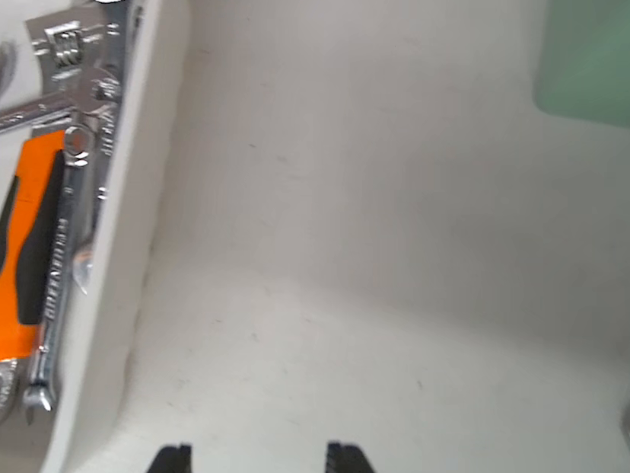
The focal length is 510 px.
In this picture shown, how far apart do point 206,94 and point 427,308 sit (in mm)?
126

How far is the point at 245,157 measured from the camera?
21.9 centimetres

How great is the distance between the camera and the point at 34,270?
0.204m

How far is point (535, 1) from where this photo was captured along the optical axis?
0.740ft

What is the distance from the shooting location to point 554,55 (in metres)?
0.205

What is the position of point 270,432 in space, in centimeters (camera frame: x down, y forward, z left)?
(6.9, 20.6, 1.9)

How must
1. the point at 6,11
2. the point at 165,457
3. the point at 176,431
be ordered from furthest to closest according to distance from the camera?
the point at 6,11
the point at 176,431
the point at 165,457

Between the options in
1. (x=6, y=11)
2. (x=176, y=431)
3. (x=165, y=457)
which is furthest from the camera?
(x=6, y=11)

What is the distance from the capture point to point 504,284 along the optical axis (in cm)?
21.2

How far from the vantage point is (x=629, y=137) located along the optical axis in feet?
0.716

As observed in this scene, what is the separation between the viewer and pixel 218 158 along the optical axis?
219 millimetres

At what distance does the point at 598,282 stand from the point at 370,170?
9.3 centimetres

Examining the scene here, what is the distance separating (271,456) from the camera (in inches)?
8.07

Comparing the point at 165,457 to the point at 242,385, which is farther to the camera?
the point at 242,385

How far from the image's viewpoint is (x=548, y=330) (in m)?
0.209

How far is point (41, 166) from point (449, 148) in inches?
6.91

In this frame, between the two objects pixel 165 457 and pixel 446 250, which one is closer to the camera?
pixel 165 457

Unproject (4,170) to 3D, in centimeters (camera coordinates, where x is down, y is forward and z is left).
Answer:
(-2.9, 22.2, 14.6)

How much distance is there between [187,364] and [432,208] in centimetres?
11.6

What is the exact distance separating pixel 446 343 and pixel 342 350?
0.039 m

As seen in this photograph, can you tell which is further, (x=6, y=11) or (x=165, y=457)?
(x=6, y=11)

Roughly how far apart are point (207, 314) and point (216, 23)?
0.123 metres

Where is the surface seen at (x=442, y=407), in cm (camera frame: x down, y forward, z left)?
(5.8, 20.6, -4.6)
